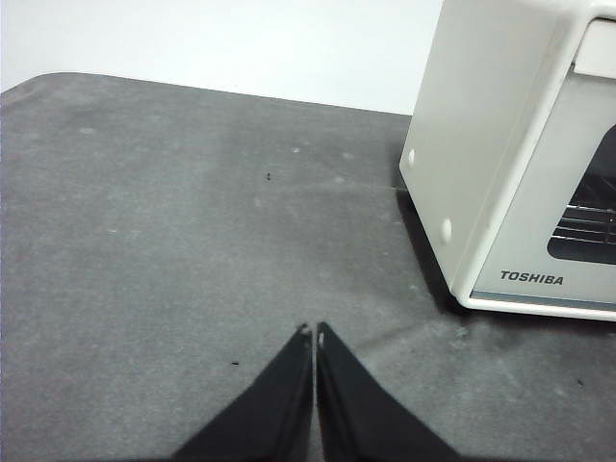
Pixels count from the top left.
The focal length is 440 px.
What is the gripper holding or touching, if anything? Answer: Nothing that can be seen.
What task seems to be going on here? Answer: No clear task is visible.
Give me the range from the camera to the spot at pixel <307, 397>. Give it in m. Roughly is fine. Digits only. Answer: 0.10
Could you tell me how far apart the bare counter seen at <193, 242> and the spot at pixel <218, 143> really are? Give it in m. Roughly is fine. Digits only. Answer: 0.20
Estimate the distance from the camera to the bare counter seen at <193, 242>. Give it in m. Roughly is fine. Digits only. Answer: 0.35
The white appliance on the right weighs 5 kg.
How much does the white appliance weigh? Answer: The white appliance weighs 5 kg.
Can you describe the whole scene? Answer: A mostly empty dark grey surface with a few small dark specks fills most of the view, against a plain white background. On the right, partly out of frame, is a white Toshiba appliance with a dark opening and racks inside, which looks like a toaster oven. A blurry dark shape shows at the bottom edge, probably part of the gripper.
